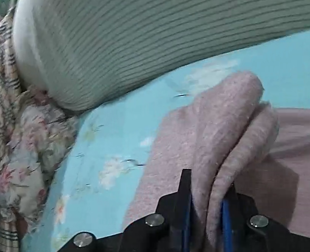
<question>40 cm: is the point at 80,100 farther than that from the camera? Reply YES or NO.</question>
<answer>YES</answer>
<question>How far back from the lens is the flowered cloth seen at 32,154? Reply in plain English.</question>
<answer>Measured from the camera, the flowered cloth seen at 32,154 is 67.8 cm away.</answer>
<question>For this image, determine the depth of the point at 125,189. Reply in plain English.</question>
<answer>From the viewpoint of this photo, the point at 125,189 is 37.6 cm away.</answer>
<question>the point at 178,58 further from lens than the point at 241,15
Reply YES or NO.</question>
<answer>YES</answer>
<question>Checking: how far is the point at 181,92 from my camera right now? Reply in plain English.</question>
<answer>The point at 181,92 appears at a camera distance of 37.2 cm.</answer>
<question>Please estimate how far the point at 241,15 lies from the flowered cloth seen at 32,154. Reply in plain English.</question>
<answer>The direct distance between the point at 241,15 and the flowered cloth seen at 32,154 works out to 69.2 cm.</answer>
<question>What is the distance between the point at 89,248 and the point at 80,100, measured point to point? Reply in plain English.</question>
<answer>The Euclidean distance from the point at 89,248 to the point at 80,100 measures 62.4 cm.</answer>
<question>Which is more close to camera, the point at 89,248 or the point at 277,98? Reply in plain English.</question>
<answer>Of the point at 89,248 and the point at 277,98, the camera is closer to the point at 89,248.</answer>
